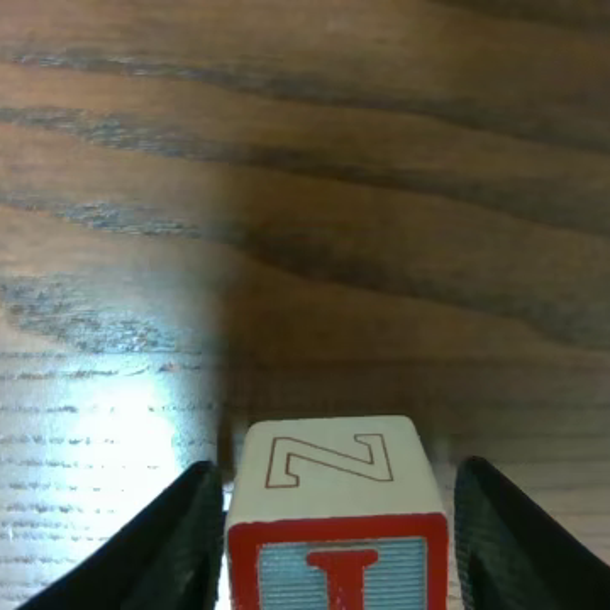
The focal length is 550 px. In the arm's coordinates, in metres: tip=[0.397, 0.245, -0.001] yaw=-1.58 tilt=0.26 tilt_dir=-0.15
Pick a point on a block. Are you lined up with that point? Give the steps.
Block: pixel (339, 539)
Going straight down, the gripper lands at: (331, 504)
Gap right in the image ≈ 0.001 m
Gap up in the image ≈ 0.007 m (measured parallel to the ground, though from here the point appears below the landing spot)
Image right, in the arm's axes = (cos(yaw), sin(yaw)) = (cos(-1.58), sin(-1.58)) = (-0.009, -1.000)
Image up, in the arm's axes = (-sin(yaw), cos(yaw)) = (1.000, -0.009)
Move = gap right · image right + gap up · image up = 0.001 · (-0.009, -1.000) + 0.007 · (1.000, -0.009) = (0.007, -0.001) m
New position = tip + move = (0.397, 0.245) + (0.007, -0.001) = (0.404, 0.244) m
Distance to move = √(0.007² + (-0.001)²) = 0.007 m
Lined up (within 0.02 m)? 0.007 < 0.02, so yes
